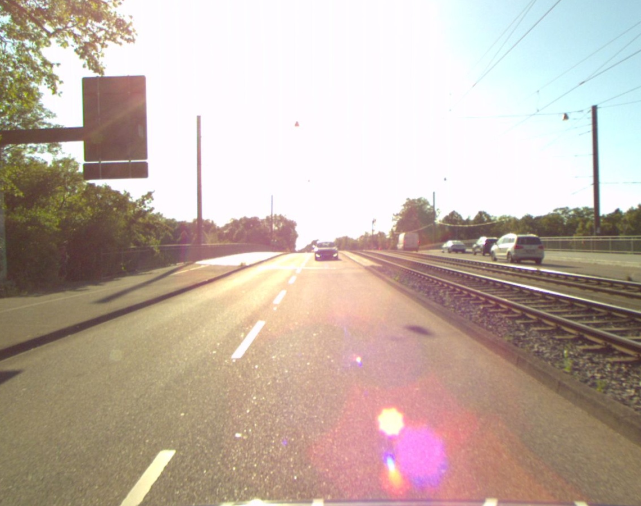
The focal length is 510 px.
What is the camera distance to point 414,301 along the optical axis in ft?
39.2

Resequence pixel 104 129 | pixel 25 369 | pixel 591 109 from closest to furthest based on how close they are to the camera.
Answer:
pixel 25 369 < pixel 104 129 < pixel 591 109

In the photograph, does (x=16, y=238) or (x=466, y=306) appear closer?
(x=466, y=306)

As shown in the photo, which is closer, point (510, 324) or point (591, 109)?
point (510, 324)

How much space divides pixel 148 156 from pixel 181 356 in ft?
30.1

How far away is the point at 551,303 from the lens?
11403 millimetres

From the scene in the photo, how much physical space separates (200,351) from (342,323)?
118 inches

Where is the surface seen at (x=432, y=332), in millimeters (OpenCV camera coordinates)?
(1887, 1342, 8744)

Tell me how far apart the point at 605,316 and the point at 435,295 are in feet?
14.0

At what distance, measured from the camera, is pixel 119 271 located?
22822 mm

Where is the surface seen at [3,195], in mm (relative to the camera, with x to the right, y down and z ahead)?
(-7813, -1409, 12552)

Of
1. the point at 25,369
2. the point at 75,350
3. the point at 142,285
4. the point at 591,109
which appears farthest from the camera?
the point at 591,109

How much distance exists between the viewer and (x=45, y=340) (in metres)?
8.42

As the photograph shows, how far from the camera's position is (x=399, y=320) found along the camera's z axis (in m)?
10.1

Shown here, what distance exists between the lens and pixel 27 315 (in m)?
11.0

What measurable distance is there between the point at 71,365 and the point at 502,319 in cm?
725

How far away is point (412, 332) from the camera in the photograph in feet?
28.7

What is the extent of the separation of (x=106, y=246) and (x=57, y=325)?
39.9ft

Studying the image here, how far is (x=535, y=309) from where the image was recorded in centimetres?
1074

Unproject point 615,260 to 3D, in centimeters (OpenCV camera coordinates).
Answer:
(1621, 39, 2822)

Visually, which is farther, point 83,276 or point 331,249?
point 331,249

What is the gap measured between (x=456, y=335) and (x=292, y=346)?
8.56ft

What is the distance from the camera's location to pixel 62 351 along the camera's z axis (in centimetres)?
835
